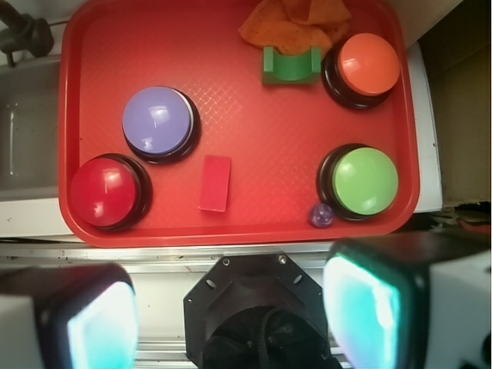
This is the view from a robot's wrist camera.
**What's the spatial distance between the red wedge block at (214, 182) and the orange cloth at (296, 26)?**
198 mm

**Edge to edge, how wide is the small purple ball?**
25 mm

**Can I get the width of the red wedge block at (214, 182)?**
29 mm

**Which object lies further away from the lens, the red button at (104, 192) or the red tray?**
the red tray

